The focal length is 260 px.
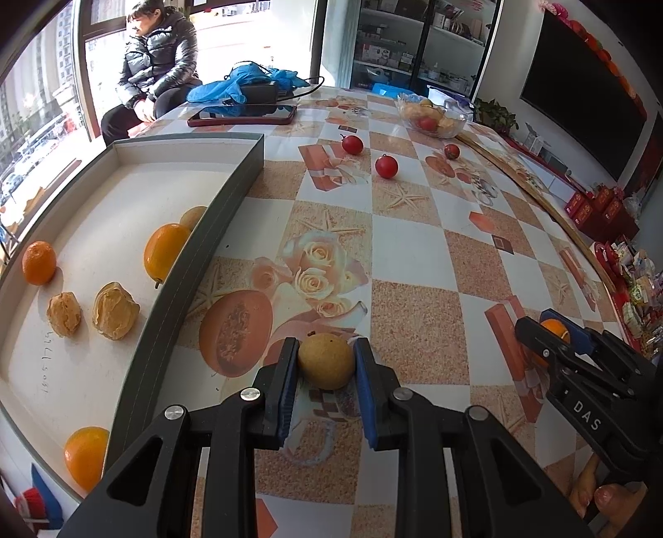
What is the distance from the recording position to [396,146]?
288 millimetres

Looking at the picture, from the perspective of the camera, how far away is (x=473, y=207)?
23.2 centimetres

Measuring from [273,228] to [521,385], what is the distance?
0.686 ft

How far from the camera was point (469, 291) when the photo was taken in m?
0.165

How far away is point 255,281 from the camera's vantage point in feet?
0.493

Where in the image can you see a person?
(158, 62)

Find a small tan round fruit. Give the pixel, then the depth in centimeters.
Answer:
[326,362], 10.3 centimeters

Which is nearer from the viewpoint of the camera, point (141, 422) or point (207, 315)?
point (141, 422)

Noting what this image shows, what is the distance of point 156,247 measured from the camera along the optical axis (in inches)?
4.59

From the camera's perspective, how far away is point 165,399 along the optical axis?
10.2 centimetres

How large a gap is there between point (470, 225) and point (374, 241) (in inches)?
4.35

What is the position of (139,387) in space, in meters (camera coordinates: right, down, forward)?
(-0.084, 0.047, 0.085)

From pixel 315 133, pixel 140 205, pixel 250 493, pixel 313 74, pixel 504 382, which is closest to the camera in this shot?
pixel 250 493

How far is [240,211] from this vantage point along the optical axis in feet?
0.604

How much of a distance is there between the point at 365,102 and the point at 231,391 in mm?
527

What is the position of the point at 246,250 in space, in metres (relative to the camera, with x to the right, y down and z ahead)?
(-0.053, -0.021, 0.163)

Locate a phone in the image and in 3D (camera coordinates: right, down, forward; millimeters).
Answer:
[243,115], at (-118, -240, 293)

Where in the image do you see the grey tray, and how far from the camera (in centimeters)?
[199, 232], 12.7 centimeters

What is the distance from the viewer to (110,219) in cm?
16.2

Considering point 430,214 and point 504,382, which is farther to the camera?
point 430,214

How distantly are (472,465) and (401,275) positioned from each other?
132 millimetres
